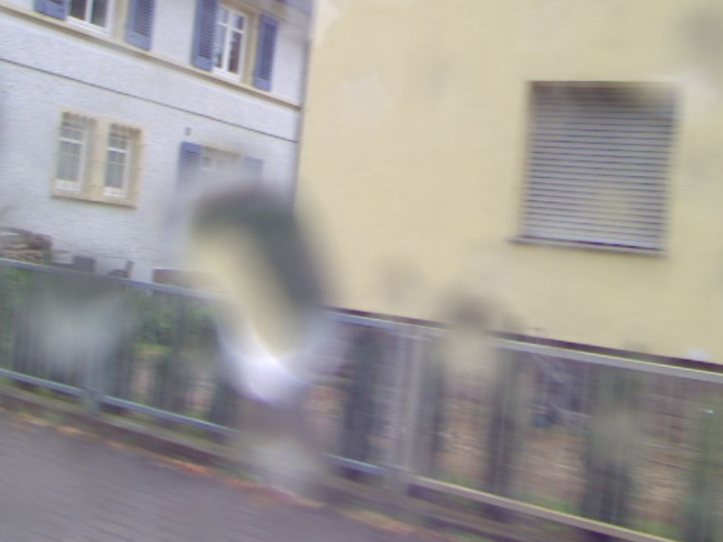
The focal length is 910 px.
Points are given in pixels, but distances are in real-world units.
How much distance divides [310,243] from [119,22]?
8064 mm

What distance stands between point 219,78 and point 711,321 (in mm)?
12566

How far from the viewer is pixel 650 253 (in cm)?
808

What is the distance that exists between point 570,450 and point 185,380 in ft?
10.3

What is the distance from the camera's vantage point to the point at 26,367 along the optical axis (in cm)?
676

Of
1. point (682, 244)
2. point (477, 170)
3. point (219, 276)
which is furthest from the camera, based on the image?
point (219, 276)

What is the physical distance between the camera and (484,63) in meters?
8.99

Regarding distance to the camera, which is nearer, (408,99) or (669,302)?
(669,302)

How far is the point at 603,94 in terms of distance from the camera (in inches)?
340

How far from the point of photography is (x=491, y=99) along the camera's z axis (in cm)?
894

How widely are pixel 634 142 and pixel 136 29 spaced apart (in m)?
10.4

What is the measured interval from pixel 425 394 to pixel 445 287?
439 cm

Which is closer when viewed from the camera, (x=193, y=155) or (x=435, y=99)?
(x=435, y=99)

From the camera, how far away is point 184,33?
17258 millimetres

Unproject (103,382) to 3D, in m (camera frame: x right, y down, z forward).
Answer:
(-1.73, 0.72, 6.13)

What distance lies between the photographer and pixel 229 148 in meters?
18.7

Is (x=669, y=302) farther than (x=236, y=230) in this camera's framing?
No

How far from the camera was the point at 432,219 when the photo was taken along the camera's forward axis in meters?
9.22

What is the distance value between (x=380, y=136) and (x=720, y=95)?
3355 mm

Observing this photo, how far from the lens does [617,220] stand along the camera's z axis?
28.3 feet

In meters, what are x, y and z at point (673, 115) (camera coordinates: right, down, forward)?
(2.87, -1.38, 8.37)

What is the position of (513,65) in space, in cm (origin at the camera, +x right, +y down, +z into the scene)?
(148, -193, 885)

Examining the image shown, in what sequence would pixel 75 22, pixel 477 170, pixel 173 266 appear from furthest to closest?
1. pixel 173 266
2. pixel 75 22
3. pixel 477 170
